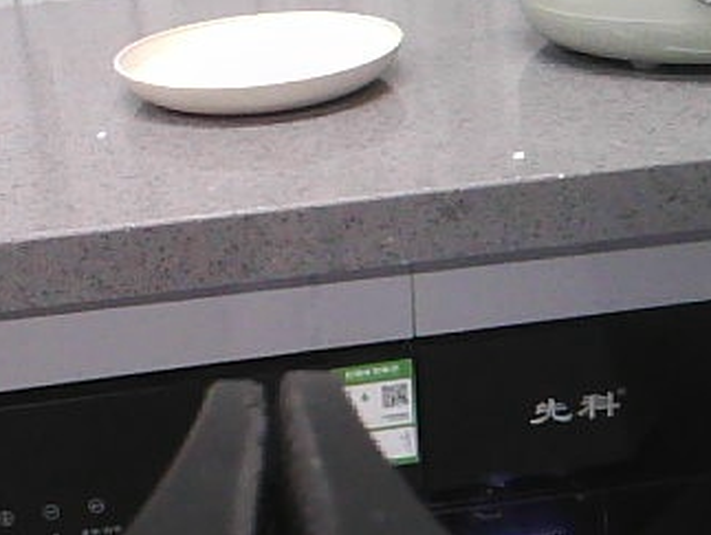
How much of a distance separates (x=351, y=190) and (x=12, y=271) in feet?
0.58

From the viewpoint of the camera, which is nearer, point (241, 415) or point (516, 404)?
point (241, 415)

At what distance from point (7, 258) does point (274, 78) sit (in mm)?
271

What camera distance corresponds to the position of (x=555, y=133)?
2.021 ft

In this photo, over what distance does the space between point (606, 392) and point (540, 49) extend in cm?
26.5

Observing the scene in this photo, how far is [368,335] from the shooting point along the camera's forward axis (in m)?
0.59

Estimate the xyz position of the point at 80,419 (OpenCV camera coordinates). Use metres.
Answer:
(-0.147, 0.082, 0.584)

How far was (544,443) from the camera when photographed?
2.094 ft

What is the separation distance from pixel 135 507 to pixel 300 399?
0.53 meters

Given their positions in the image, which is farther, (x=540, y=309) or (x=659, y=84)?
(x=659, y=84)

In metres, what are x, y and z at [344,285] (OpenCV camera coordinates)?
(-0.006, 0.009, 0.573)

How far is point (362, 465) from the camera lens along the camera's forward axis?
0.10m

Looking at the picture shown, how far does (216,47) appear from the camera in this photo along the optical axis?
0.80m

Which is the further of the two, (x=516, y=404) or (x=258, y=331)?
(x=516, y=404)

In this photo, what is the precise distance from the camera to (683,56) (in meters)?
0.67

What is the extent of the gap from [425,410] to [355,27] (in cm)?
30.7

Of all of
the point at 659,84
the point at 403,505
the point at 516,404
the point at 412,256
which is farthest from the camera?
the point at 659,84

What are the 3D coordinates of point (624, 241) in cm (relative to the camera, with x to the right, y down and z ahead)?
(13.9, -1.4, 58.3)

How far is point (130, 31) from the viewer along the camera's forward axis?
934mm

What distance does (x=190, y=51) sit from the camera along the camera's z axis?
784 millimetres

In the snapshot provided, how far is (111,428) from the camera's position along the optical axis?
1.934ft

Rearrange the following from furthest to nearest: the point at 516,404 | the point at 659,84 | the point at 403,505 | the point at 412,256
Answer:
the point at 659,84 → the point at 516,404 → the point at 412,256 → the point at 403,505

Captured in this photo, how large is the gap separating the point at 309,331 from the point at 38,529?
18.9 cm
